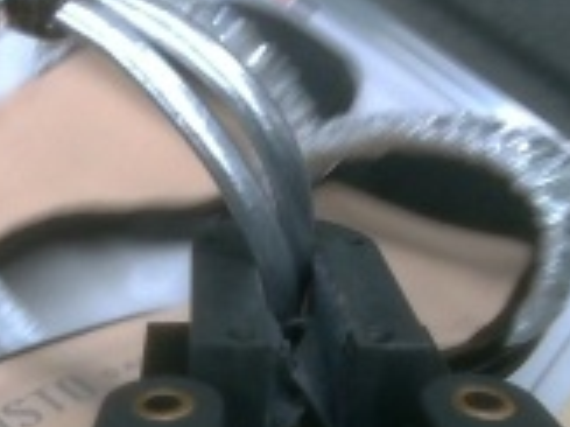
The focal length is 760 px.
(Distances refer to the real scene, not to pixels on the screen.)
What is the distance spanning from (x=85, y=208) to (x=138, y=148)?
1.09 inches

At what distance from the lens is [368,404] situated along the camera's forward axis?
7.7 cm

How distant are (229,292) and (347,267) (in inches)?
0.59

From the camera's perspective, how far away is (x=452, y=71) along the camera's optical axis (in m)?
1.291

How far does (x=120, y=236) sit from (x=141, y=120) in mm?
43

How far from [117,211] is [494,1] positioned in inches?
51.25

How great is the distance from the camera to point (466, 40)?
134.6 centimetres

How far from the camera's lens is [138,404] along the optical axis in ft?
0.225

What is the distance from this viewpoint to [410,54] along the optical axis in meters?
1.300

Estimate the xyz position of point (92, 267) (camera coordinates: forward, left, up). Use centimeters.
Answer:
(21.8, 5.6, -1.6)

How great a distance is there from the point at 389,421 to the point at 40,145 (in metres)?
0.183

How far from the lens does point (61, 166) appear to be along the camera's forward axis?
22.9 centimetres

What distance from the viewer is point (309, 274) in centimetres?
9.4

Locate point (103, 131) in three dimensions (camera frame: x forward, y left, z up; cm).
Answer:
(23.9, 5.9, 2.6)

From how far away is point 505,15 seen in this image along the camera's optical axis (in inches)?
54.58

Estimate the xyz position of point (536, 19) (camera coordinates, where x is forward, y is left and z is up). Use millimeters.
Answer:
(1394, -437, 341)

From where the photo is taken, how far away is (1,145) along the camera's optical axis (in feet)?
0.758
